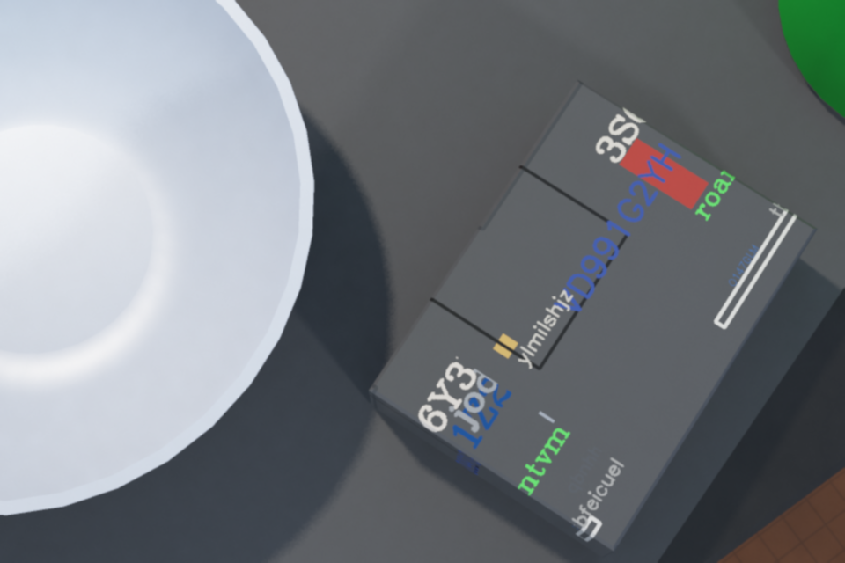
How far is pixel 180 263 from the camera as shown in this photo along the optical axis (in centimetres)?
42.0

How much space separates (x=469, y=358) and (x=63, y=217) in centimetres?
10.7

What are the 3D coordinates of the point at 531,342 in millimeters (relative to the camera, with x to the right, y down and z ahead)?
(24, 14, 394)

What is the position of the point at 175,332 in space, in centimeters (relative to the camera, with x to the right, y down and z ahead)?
(-5.8, 1.2, 41.3)

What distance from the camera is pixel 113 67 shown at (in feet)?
1.394

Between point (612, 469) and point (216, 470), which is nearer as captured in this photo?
point (612, 469)

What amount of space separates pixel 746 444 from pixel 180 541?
0.136 meters

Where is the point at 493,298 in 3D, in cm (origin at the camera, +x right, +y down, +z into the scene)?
(1.6, 0.4, 39.6)

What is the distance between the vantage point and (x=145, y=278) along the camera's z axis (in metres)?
0.420

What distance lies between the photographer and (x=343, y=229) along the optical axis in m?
0.427

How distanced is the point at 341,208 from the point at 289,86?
0.044 meters

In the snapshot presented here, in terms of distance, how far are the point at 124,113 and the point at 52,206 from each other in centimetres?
2.9

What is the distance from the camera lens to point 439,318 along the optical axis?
395 mm

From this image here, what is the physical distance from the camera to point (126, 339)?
0.417m

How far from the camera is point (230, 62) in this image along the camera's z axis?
40.7 cm

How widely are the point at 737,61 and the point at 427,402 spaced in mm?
121

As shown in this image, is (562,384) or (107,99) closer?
(562,384)

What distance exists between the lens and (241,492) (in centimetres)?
41.3

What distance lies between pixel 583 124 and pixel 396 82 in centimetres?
5.4

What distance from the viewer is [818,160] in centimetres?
43.1
